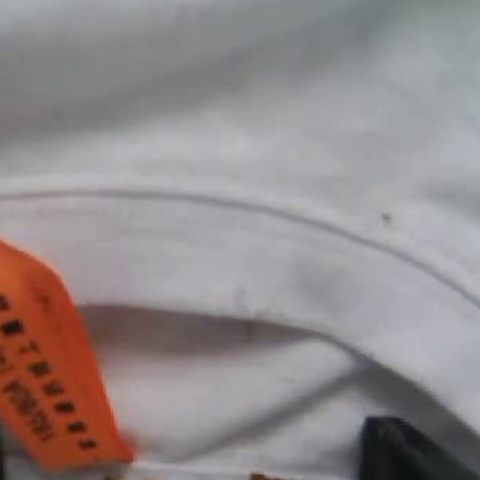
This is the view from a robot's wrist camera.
(1) Picture-wise, is the orange tag up or down from the ribbed collar?
(1) up
(2) down
Solution: (2)
(2) Which direction, right or left, gets the ribbed collar over to the orange tag?
(1) right
(2) left
Solution: (2)
